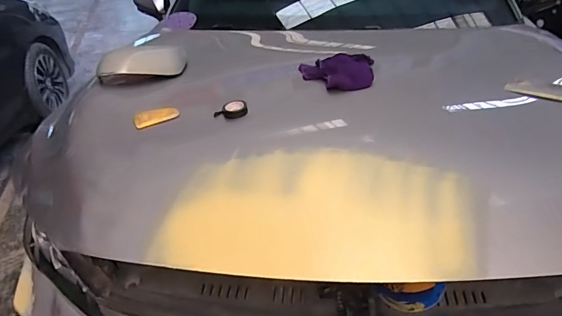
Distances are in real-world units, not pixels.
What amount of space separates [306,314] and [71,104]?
0.79 metres

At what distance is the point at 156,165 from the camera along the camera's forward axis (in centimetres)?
79.7

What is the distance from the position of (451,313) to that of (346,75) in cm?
55.9

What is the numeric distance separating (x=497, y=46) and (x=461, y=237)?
4.100 feet

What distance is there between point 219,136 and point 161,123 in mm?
165

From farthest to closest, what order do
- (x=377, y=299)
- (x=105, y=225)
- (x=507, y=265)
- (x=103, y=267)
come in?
(x=103, y=267)
(x=377, y=299)
(x=105, y=225)
(x=507, y=265)

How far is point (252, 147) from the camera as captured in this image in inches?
31.60

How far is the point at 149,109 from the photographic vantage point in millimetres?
983

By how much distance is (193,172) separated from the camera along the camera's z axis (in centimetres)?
78.5

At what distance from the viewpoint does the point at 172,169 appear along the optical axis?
0.79m

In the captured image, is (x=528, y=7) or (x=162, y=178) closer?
(x=162, y=178)

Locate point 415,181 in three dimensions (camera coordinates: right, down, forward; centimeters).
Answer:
(23.7, 4.1, 68.1)

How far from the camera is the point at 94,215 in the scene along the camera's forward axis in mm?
735

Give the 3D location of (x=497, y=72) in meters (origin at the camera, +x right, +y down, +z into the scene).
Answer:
(0.931, -0.367, 1.626)

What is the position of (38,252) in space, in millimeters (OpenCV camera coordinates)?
(-595, 231, 1033)

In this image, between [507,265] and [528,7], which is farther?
[528,7]

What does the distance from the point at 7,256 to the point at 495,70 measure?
2439 millimetres

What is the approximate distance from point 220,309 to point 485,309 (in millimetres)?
519

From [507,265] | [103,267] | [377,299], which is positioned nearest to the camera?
[507,265]

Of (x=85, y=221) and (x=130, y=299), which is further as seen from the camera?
(x=130, y=299)

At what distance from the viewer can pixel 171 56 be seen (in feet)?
3.77

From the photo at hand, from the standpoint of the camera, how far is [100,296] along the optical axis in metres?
0.86

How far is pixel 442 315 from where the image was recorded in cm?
75.3
